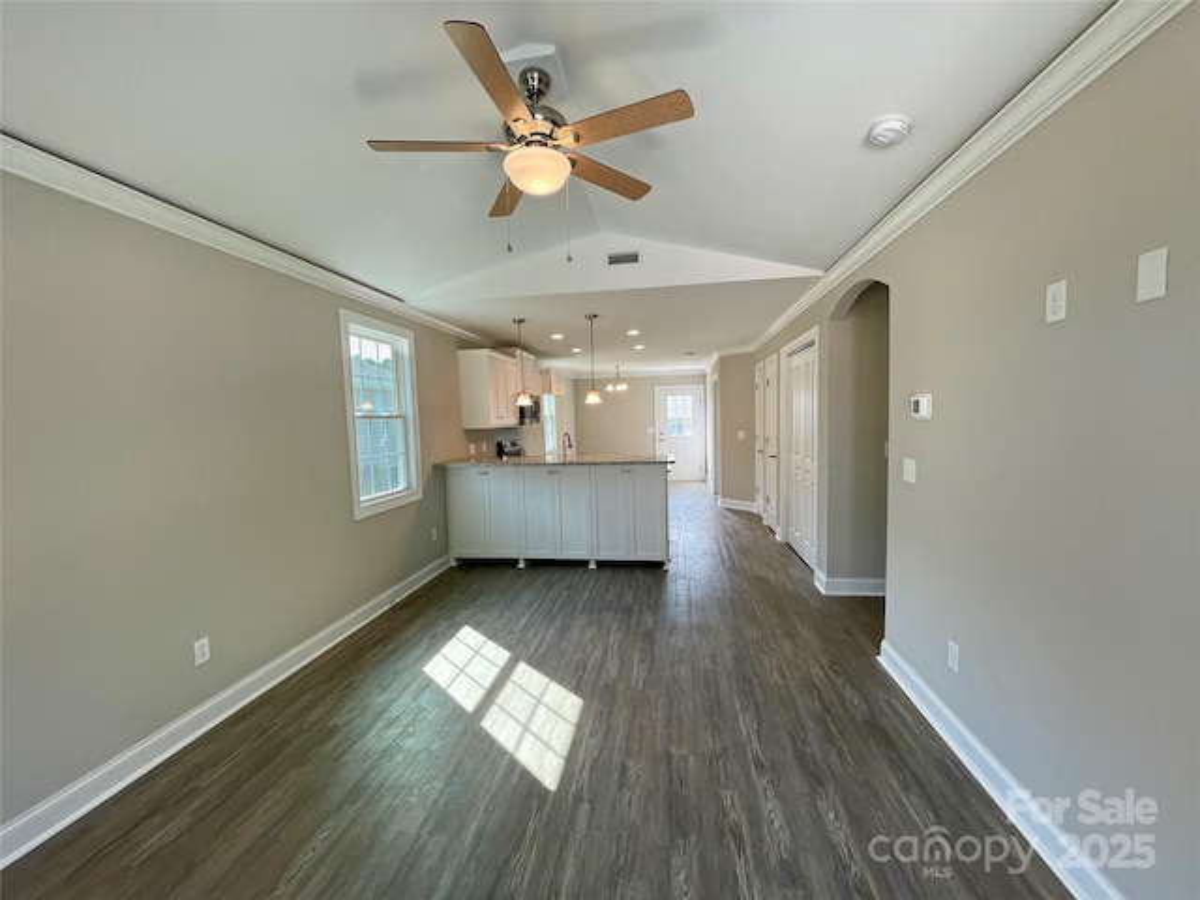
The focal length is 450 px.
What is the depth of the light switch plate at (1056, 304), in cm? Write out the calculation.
Opposite edges: (1056, 282), (1056, 322)
Real size ≈ 12.9 cm
Size in the image = 322 - 282 = 40 px
Distance from the camera = focal length × real size / size in the image = 450 × 12.9 / 40 = 145.1 cm
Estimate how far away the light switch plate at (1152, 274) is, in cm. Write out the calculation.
Opposite edges: (1152, 249), (1150, 301)
Real size ≈ 13.3 cm
Size in the image = √((1152 - 1150)² + (301 - 249)²) = 52 px
Distance from the camera = focal length × real size / size in the image = 450 × 13.3 / 52 = 115.1 cm
